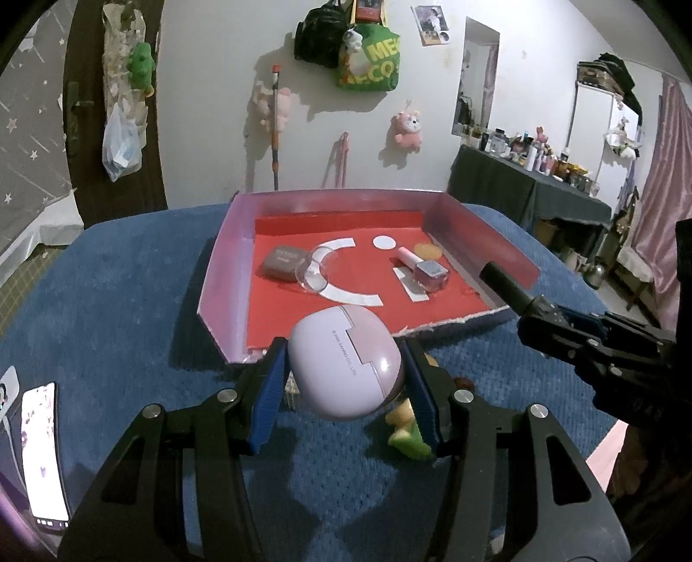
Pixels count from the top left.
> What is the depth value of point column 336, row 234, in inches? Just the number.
14.9
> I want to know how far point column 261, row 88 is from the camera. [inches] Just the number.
42.5
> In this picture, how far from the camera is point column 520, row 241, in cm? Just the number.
44.5
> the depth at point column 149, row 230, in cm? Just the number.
36.8
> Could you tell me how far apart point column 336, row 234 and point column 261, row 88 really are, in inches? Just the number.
47.8
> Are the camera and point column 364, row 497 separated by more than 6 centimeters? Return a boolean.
True
